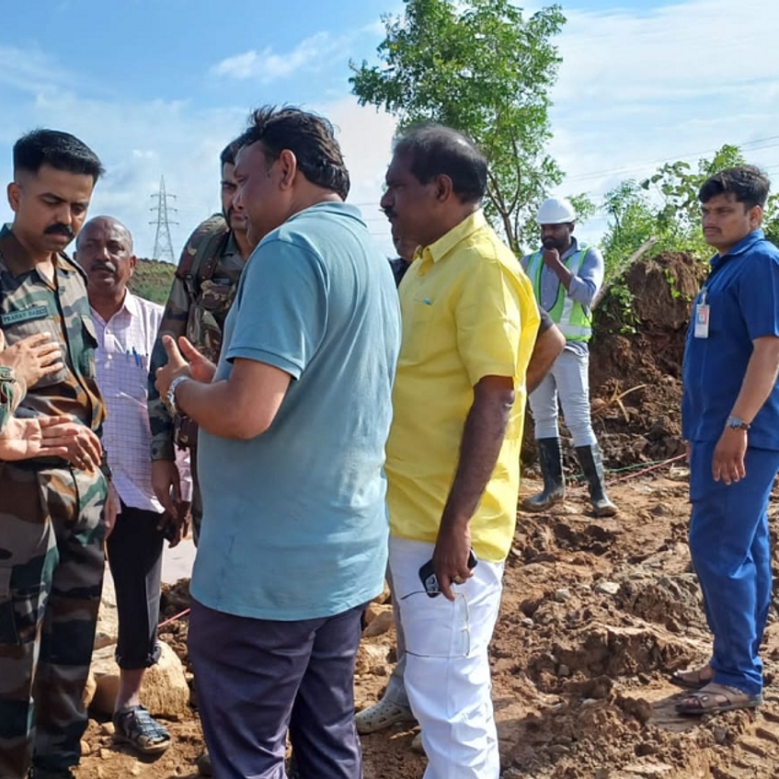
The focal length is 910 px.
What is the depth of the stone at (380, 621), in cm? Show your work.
Endpoints: (372, 604), (372, 637)
True span ≈ 16.8 cm
Span in pixels = 637 - 604 = 33 px
Distance from the camera = focal length · true span / span in pixels = 910 · 16.8 / 33 = 463.3 cm
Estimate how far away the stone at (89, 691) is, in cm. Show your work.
Endpoints: (94, 673), (84, 707)
True span ≈ 14.4 cm
Span in pixels = √((94 - 84)² + (707 - 673)²) = 35 px
Distance from the camera = focal length · true span / span in pixels = 910 · 14.4 / 35 = 374.4 cm
